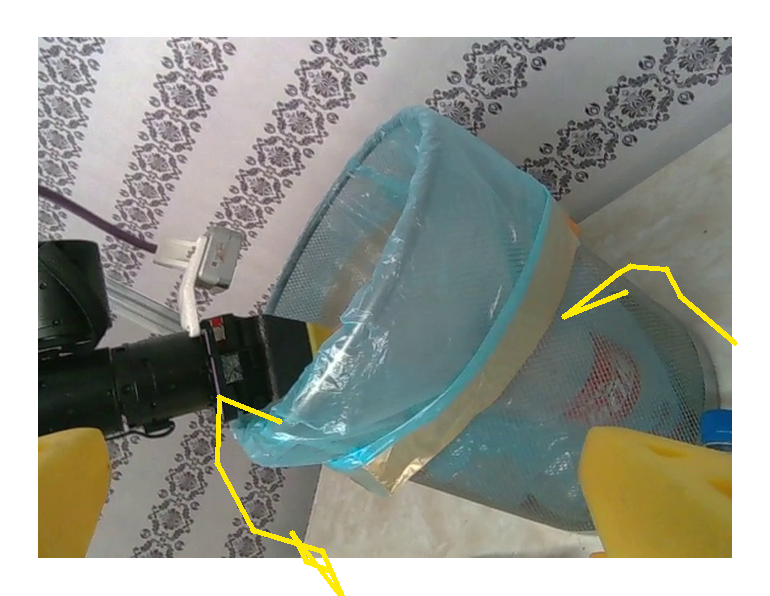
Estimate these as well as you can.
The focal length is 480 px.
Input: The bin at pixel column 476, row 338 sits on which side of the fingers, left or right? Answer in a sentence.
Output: In this image, the bin at pixel column 476, row 338 sits on the gripper's right.
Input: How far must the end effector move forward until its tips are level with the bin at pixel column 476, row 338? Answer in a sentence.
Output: The along-axis distance from the fingertips to the bin at pixel column 476, row 338 works out to 132 mm.
